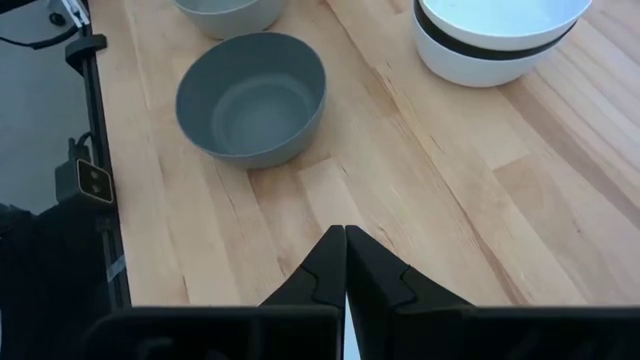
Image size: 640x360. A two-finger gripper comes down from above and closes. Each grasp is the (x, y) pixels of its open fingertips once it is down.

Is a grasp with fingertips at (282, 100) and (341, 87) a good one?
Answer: Yes

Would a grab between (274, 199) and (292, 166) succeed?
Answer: No

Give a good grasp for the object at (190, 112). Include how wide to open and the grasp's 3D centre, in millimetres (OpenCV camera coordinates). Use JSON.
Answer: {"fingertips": [[279, 96], [331, 73]], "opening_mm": 64, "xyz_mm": [-15, -108, 361]}

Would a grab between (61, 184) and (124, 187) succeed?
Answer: Yes

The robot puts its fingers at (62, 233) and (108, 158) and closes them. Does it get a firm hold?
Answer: Yes

